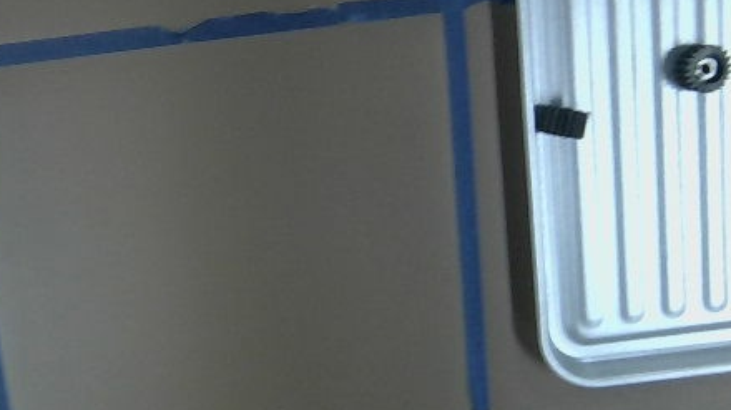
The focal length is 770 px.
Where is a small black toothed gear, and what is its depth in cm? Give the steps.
Position in the image: (701, 67)
Opposite edges: (701, 45), (701, 92)
Size in pixels = 92 - 45 = 47 px
Physical size: about 2.1 cm
Distance from the camera = focal length * physical size / size in pixels = 770 * 2.1 / 47 = 34.4 cm
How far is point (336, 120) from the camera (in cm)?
36.3
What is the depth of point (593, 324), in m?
0.379
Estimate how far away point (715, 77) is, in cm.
34.9
